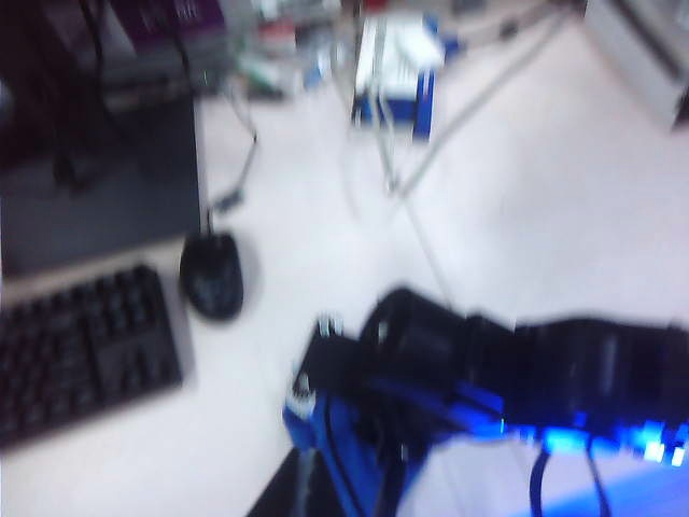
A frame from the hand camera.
Tell me the width of the black mouse in the real world. (in centimeters) Number only.
Answer:
6.3
How far apart, point to point, are the keyboard at (x=81, y=350) and the black mouse at (x=212, y=278) in centimeters? Number only.
Answer:
13.8
